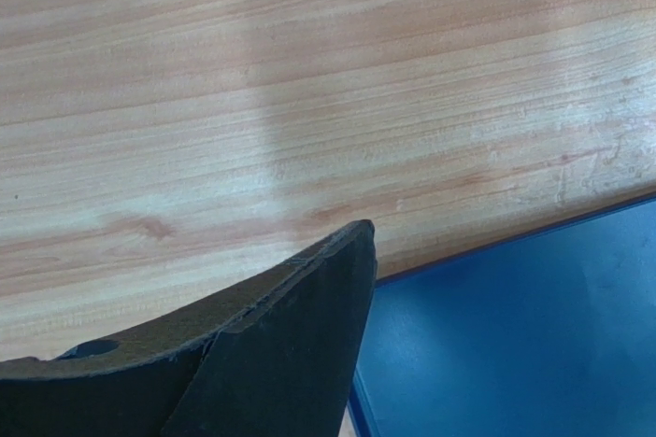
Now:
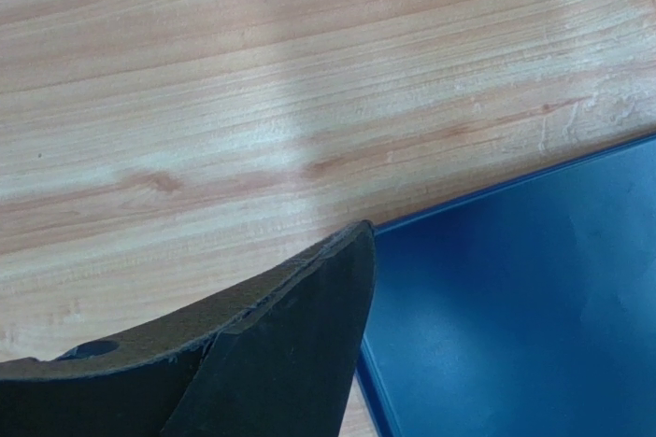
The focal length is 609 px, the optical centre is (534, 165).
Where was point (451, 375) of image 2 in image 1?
[454, 431]
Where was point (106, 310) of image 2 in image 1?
hidden
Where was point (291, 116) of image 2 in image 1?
[295, 160]
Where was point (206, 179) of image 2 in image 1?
[202, 225]
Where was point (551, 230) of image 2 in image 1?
[564, 283]
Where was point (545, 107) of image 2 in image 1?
[563, 158]
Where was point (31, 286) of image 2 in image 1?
[2, 337]
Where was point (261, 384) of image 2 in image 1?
on the gripper
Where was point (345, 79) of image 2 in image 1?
[355, 123]
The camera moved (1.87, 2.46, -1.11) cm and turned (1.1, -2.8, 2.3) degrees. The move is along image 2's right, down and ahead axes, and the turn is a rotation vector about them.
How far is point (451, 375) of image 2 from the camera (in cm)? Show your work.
Match in image 1: (454, 431)
Lens distortion: small
Corrected for the turn = (454, 431) rotated by (-1.1, 2.8, -2.3) degrees = (495, 446)
Shift in y = 446 - 375 = 71 px
Pixels from centre = 446 - 165 = 281 px
Depth = (focal length × move down - pixels from centre × move ahead) / shift = (609 × 2.46 - 281 × (-1.11)) / 71 = (1498.14 - (-311.91)) / 71 = 1810.05 / 71 = 25.5 cm
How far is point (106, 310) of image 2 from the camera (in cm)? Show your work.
Match in image 1: hidden, so can't triangulate
Depth by eye ≈ 22.7 cm
